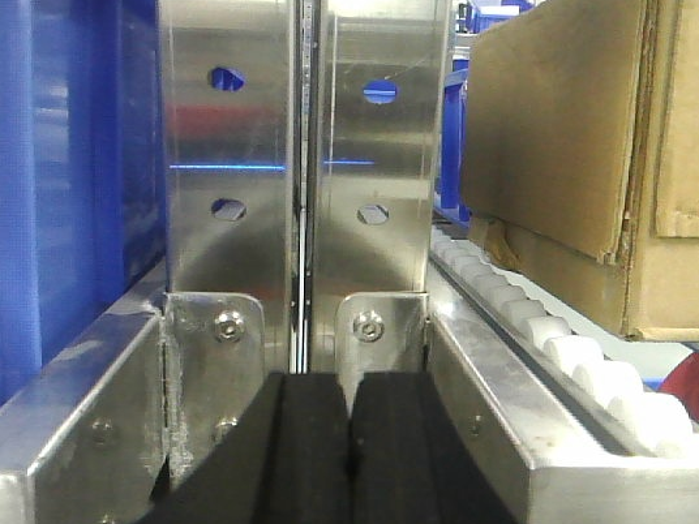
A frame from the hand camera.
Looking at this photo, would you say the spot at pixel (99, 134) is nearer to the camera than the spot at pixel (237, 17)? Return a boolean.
false
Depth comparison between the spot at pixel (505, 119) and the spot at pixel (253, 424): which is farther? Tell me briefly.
I think the spot at pixel (505, 119).
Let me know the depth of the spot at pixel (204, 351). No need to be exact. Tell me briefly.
25 cm, roughly.
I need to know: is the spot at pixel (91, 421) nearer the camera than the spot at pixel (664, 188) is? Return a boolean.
true
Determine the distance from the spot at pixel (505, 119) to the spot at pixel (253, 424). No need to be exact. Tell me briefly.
Somewhere around 41 cm.
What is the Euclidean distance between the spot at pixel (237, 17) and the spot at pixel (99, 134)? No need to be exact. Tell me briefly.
Just about 10 cm.
